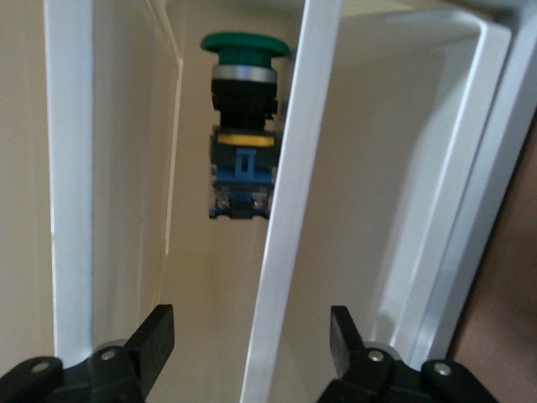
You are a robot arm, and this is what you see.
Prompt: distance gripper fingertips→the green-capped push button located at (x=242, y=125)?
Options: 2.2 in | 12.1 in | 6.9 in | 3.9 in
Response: 3.9 in

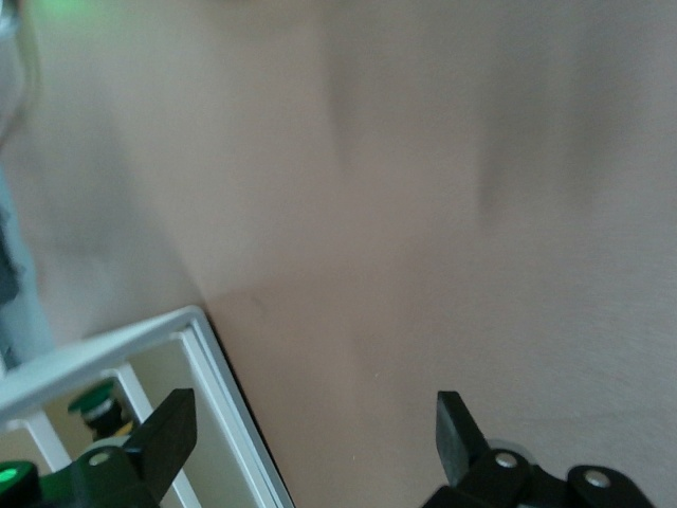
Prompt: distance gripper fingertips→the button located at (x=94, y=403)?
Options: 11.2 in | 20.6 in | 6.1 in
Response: 11.2 in

